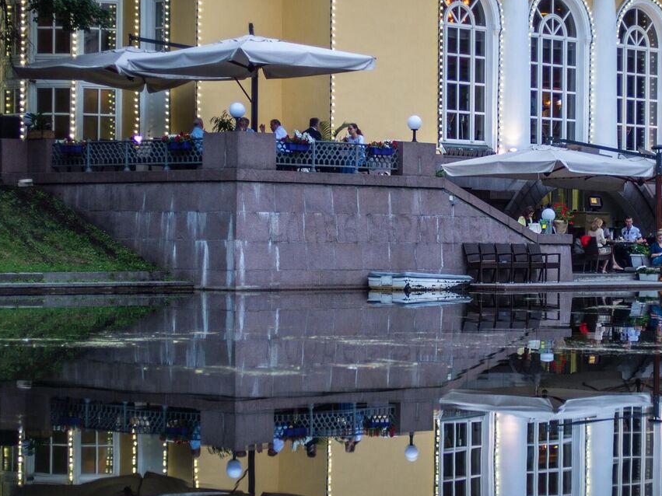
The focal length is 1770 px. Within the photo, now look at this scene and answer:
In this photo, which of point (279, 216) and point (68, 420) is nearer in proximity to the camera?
point (68, 420)

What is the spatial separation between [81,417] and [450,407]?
2434mm

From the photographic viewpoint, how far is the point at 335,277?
31947 millimetres

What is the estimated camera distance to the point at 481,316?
24.0 metres

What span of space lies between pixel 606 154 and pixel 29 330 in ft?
76.5

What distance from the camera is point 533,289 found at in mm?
32616

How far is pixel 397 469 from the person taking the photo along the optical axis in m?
9.07

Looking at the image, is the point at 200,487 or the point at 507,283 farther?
the point at 507,283

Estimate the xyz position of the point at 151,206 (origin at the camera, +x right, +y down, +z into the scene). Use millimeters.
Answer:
(-3217, -745, 31994)

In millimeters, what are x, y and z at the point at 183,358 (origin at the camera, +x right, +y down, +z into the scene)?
(-1297, 981, 15731)

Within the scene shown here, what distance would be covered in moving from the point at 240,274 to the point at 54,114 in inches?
356

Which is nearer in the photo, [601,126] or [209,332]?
[209,332]

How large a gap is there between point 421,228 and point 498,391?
2064 cm

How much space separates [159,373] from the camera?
1413cm

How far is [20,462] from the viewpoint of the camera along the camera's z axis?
8999 mm

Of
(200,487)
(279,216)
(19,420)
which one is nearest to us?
(200,487)

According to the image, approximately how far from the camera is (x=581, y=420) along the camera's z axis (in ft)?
36.2

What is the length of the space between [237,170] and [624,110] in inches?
628

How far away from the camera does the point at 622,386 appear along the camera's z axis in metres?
13.2

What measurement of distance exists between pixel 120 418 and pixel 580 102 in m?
33.1

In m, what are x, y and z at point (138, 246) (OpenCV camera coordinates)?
(-3.46, -0.03, 32.06)

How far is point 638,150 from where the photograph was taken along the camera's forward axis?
143 feet

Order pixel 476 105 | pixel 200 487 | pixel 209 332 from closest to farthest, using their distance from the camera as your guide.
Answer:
pixel 200 487 < pixel 209 332 < pixel 476 105
